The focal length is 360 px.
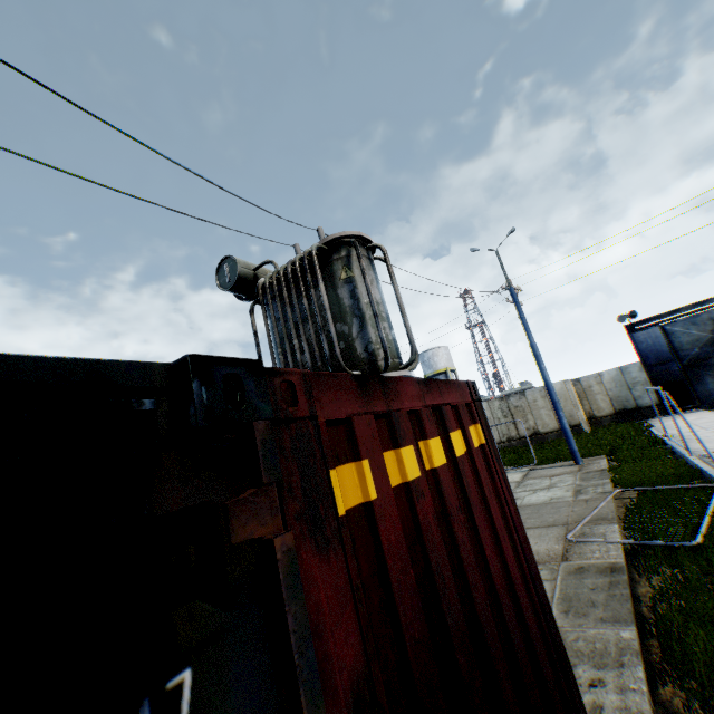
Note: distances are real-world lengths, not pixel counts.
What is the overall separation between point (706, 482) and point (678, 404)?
712 inches

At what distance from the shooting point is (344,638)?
1.08 m

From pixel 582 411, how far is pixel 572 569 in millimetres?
22431

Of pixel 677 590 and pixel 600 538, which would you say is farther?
pixel 600 538

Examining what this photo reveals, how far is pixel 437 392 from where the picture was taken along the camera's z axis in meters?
2.48

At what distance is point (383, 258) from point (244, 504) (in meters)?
6.86

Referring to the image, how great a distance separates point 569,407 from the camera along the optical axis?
22281 millimetres

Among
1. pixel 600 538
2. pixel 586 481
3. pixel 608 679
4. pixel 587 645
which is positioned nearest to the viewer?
pixel 608 679

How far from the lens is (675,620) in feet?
13.1

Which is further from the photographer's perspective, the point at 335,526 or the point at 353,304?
the point at 353,304

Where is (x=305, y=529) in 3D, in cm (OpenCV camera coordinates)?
(-16, 53, 111)

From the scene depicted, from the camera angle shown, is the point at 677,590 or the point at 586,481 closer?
the point at 677,590

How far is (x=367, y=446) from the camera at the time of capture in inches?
61.4

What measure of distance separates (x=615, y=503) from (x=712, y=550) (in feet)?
13.2

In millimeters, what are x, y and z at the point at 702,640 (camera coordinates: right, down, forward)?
(3616, 2973, 3738)

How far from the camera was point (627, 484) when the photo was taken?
977cm

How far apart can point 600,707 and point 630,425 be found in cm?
2195

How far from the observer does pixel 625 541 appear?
623cm

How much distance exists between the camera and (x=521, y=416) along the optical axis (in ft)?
77.9

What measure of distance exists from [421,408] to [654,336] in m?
27.9

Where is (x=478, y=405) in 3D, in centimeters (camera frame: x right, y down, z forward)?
(106, 43, 313)

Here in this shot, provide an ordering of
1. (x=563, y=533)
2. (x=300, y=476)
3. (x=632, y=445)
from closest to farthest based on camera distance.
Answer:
(x=300, y=476)
(x=563, y=533)
(x=632, y=445)

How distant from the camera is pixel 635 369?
23234mm
